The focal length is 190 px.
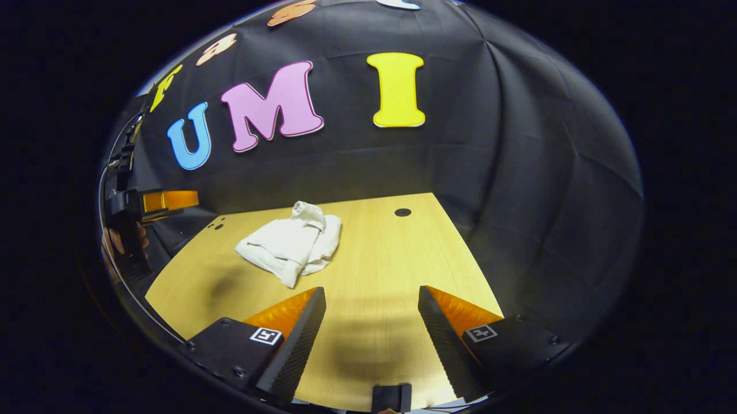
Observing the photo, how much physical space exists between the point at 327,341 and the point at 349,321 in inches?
2.50

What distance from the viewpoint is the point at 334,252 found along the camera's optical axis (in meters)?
0.478

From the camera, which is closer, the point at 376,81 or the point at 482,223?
the point at 376,81

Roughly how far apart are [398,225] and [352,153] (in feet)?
1.016

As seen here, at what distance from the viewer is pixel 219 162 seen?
0.552m

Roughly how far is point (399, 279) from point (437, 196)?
0.487 meters

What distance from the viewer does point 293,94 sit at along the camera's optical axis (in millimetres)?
427

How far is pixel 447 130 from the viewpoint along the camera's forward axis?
541 millimetres

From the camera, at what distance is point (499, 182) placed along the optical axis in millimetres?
559

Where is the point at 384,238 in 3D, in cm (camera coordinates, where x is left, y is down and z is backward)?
(-4.1, 8.5, -50.6)

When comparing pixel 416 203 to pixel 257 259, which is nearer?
pixel 257 259

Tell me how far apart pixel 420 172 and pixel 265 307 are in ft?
2.248

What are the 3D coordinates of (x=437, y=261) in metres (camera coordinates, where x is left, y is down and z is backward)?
(-0.157, 0.132, -0.391)

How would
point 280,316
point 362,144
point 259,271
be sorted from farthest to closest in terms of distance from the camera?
point 362,144, point 259,271, point 280,316

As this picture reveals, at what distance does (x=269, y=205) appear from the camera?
728 millimetres

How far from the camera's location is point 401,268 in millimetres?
393

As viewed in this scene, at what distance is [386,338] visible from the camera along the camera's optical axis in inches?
9.36

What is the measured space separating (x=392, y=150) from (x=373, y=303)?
1.728 feet

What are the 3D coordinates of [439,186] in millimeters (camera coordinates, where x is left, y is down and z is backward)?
(-282, -115, -702)

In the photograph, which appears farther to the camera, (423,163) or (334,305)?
(423,163)

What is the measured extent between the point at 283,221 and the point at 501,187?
2.649ft

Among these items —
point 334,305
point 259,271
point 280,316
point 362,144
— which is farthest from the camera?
point 362,144

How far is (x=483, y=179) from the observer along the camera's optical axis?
24.22 inches
